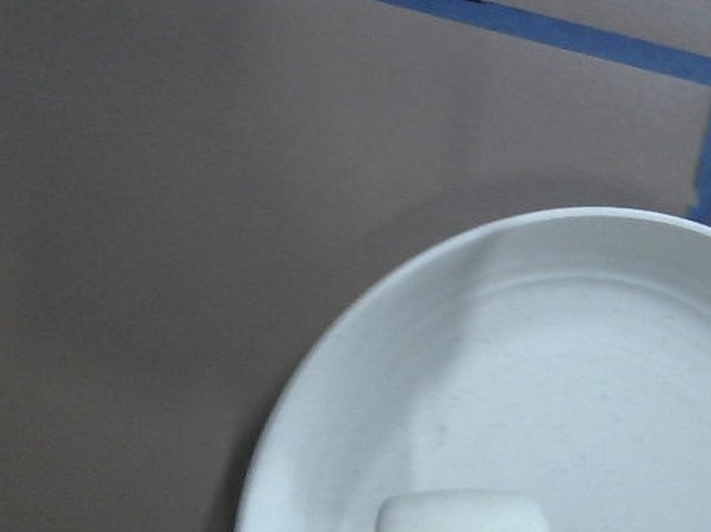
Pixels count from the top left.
Operator: Please report the distance between the lens and the point at (x=680, y=428).
Robot: 23.7 centimetres
Operator: Camera-to-point at (x=535, y=47) range?
Robot: 25.0 centimetres
Operator: distance camera the point at (x=349, y=122)
Robot: 24.8 centimetres
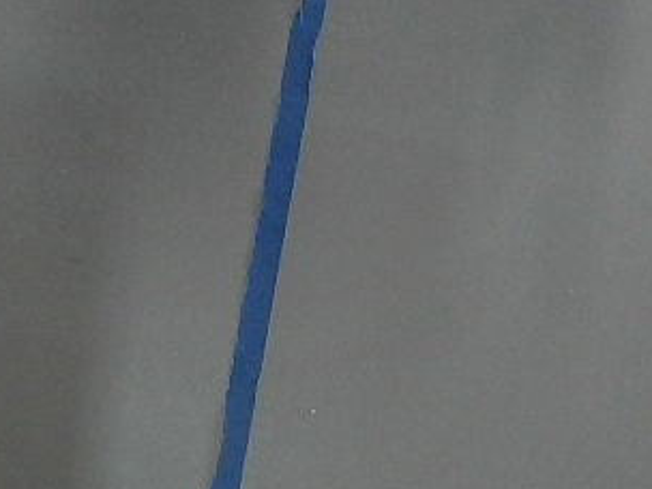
Operator: Please report the distance between the lens and the point at (x=71, y=234).
Robot: 32.6 centimetres
Operator: Camera-to-point at (x=333, y=404) range?
Robot: 34.1 centimetres
Operator: distance camera the point at (x=479, y=134)
Robot: 33.3 centimetres
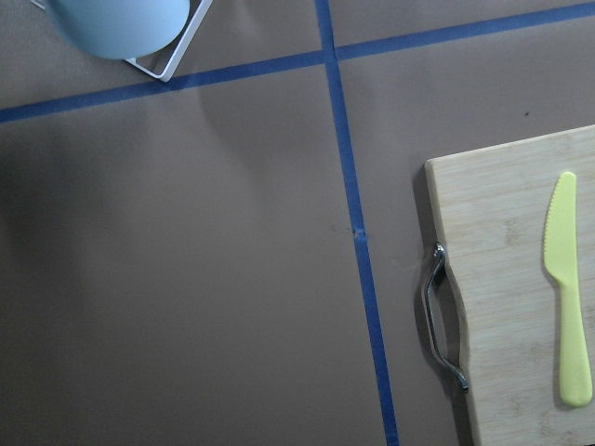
Operator: Please report the distance between the lens and the point at (x=230, y=280).
Robot: 33.4 centimetres
Operator: Camera-to-point at (x=99, y=20) range?
Robot: 20.8 centimetres
Operator: distance camera the point at (x=235, y=258)
Robot: 33.3 centimetres
